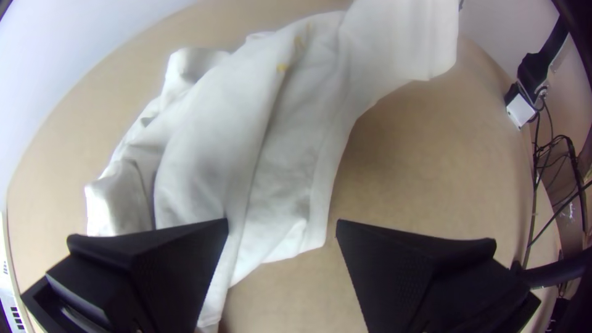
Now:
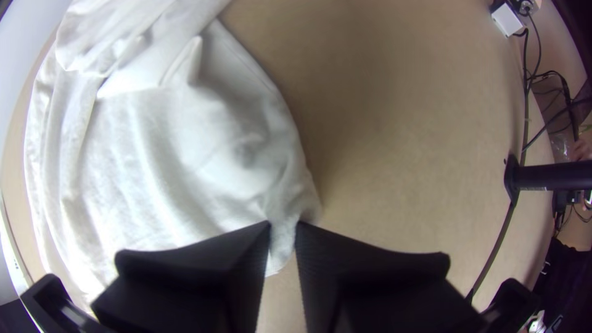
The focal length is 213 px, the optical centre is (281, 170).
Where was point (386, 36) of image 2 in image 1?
[416, 178]
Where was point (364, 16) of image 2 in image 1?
[397, 156]
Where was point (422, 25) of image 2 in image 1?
[448, 154]
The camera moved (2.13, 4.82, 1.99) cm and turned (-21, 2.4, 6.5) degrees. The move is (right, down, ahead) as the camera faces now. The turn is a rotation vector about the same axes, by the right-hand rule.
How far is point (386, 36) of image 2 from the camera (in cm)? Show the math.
Same point in image 1: (416, 178)
Lens distortion: too large to triangulate
Depth ≈ 13.9 cm
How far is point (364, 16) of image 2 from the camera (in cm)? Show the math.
Same point in image 1: (397, 156)
Lens distortion: too large to triangulate
Depth ≈ 14.0 cm
